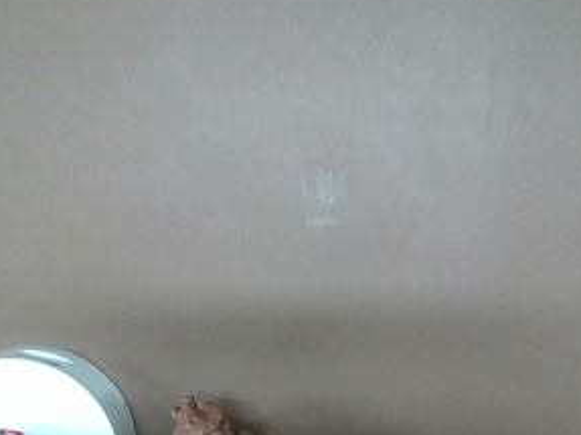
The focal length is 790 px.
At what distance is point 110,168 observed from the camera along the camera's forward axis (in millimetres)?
450

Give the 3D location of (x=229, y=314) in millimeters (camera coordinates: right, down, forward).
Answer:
(-35, 56, 448)

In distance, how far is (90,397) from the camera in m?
0.418

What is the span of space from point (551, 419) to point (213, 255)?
8.44 inches

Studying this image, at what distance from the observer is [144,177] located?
44.9 cm

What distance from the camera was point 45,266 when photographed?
453 mm

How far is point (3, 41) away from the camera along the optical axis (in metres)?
0.452

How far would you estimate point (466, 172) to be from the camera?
0.438 meters

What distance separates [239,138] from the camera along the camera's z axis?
44.5 cm

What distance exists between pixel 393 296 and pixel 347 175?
7.3 centimetres

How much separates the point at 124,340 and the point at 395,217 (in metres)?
0.171

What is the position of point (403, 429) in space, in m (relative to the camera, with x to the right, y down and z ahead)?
(0.065, 0.123, 0.443)

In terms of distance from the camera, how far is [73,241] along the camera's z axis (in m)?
0.452

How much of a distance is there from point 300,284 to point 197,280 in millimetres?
59

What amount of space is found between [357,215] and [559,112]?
0.403 ft

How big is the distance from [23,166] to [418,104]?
0.739 feet

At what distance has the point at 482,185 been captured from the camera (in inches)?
17.23

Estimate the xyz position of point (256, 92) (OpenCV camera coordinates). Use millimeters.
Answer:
(-19, -68, 444)
